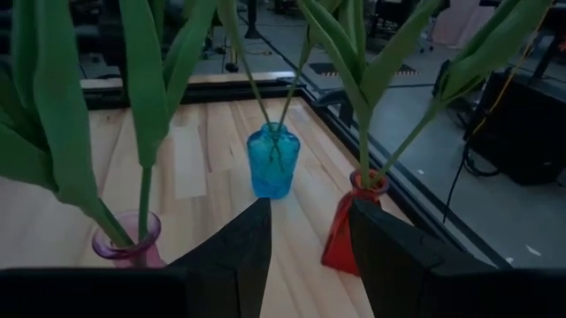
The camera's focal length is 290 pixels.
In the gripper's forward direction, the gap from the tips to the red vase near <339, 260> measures 15.1 cm.
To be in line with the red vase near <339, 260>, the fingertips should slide 4.6 cm right.
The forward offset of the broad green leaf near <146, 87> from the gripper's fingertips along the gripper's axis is 3.4 cm.
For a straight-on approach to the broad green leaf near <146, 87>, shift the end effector 7.2 cm left and 4.1 cm up.
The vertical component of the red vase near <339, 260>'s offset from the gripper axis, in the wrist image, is 15.1 cm down.
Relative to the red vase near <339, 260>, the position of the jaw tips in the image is higher.
